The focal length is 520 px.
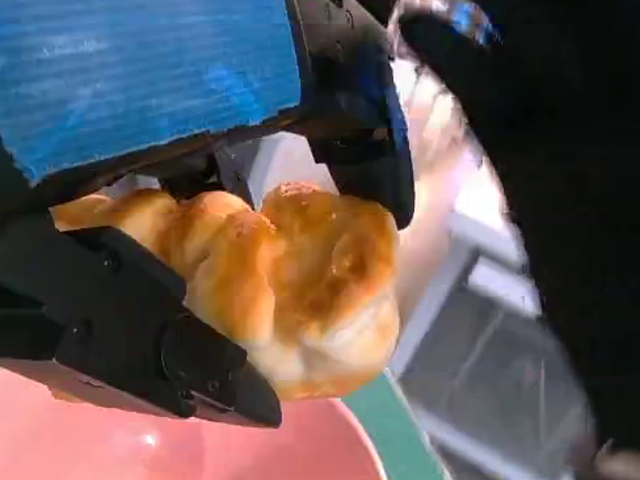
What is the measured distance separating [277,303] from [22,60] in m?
0.08

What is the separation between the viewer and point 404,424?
0.46 meters

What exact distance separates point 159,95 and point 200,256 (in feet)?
0.22

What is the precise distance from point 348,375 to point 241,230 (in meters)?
0.04

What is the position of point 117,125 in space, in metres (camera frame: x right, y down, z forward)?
(-0.024, -0.014, 0.061)

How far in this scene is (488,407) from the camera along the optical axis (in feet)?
4.18

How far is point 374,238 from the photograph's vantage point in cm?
12.6

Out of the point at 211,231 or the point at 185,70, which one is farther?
the point at 211,231

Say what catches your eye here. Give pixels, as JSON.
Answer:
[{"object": "roll", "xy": [277, 274]}]

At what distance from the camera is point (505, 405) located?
49.47 inches

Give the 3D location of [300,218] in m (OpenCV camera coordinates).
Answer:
(-0.005, -0.006, 0.133)

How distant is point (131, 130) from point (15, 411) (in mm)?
220

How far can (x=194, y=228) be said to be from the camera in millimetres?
129

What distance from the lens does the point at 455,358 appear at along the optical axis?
4.183 ft

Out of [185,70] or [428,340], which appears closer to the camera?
[185,70]

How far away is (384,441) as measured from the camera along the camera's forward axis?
425 millimetres

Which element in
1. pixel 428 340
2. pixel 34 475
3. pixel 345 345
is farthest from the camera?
pixel 428 340

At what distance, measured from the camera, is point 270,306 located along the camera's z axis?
0.398ft
